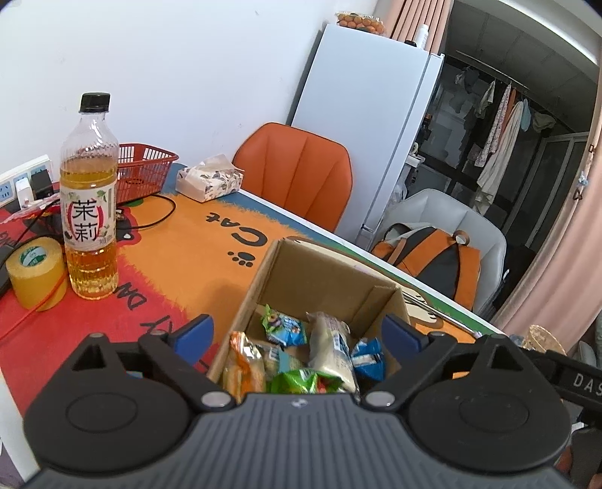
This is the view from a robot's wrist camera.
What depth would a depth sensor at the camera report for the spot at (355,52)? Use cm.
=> 96 cm.
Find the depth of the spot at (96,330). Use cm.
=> 23 cm.
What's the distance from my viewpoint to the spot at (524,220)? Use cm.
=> 224 cm.
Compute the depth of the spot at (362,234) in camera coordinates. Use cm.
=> 123 cm.
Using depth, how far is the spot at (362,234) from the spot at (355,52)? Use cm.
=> 82 cm.
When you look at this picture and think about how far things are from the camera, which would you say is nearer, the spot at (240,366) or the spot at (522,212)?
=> The spot at (240,366).
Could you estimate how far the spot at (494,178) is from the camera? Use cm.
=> 202 cm.
